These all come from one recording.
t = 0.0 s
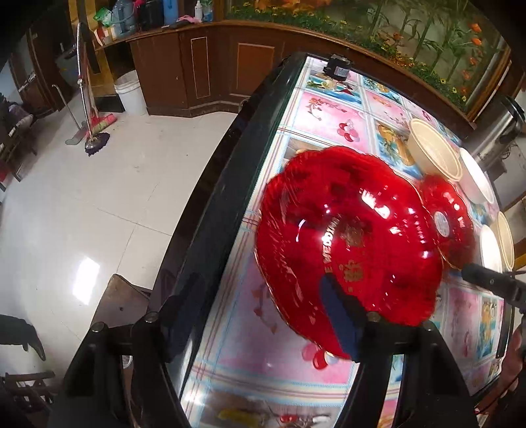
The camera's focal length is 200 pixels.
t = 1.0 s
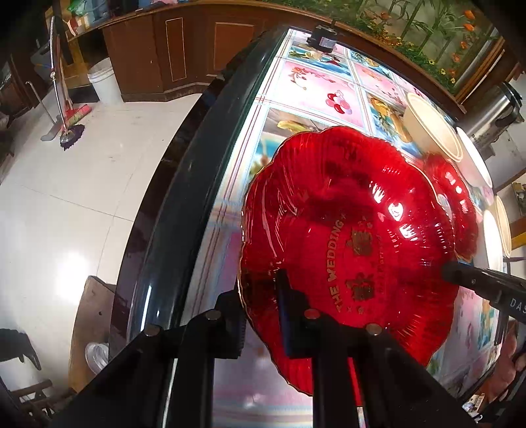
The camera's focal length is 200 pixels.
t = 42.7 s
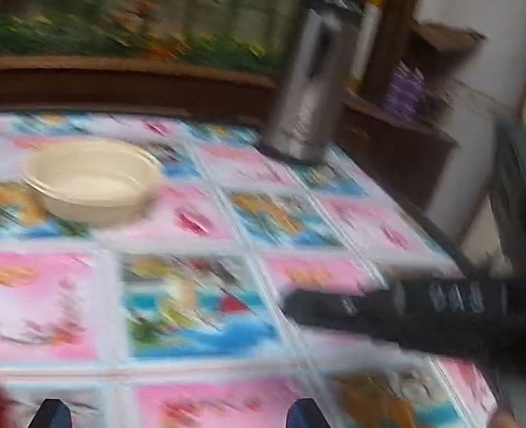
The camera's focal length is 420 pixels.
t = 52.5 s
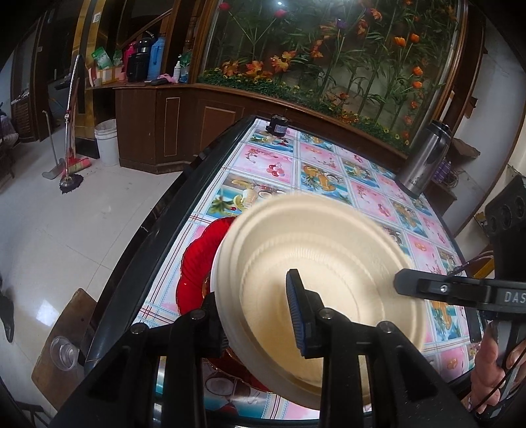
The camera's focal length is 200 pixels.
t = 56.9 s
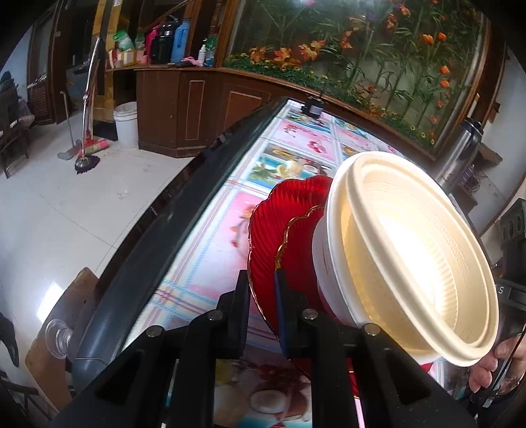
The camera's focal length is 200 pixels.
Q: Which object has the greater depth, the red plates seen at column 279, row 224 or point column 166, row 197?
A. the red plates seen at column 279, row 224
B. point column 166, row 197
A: B.
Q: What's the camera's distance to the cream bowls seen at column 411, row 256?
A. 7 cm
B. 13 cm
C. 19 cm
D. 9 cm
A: B.
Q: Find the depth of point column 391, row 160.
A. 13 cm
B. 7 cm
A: A.
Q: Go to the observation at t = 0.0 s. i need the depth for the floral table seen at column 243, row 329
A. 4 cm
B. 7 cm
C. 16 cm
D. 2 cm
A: C.
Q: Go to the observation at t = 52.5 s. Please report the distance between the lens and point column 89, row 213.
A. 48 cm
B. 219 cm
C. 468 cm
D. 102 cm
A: D.
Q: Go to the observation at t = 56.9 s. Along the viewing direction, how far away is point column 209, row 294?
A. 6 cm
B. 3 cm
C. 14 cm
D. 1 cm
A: C.
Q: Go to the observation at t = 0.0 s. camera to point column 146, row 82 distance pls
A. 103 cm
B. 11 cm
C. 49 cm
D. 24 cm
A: A.
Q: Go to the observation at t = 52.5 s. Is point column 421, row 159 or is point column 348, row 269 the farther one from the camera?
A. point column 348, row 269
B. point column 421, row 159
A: B.
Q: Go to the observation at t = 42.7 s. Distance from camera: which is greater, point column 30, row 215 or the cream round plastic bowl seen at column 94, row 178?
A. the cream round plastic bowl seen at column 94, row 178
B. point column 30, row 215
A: A.
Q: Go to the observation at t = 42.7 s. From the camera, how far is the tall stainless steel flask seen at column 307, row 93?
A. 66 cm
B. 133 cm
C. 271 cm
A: A.
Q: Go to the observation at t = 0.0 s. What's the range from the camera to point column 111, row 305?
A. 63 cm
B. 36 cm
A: B.
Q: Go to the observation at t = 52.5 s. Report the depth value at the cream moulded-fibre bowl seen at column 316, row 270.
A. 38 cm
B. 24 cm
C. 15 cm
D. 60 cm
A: C.
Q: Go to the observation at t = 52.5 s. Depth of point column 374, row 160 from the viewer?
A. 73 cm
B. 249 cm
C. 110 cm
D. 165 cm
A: A.
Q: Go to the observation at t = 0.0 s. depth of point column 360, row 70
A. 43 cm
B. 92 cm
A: A.
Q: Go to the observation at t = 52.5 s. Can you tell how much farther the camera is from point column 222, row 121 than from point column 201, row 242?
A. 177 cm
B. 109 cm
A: B.
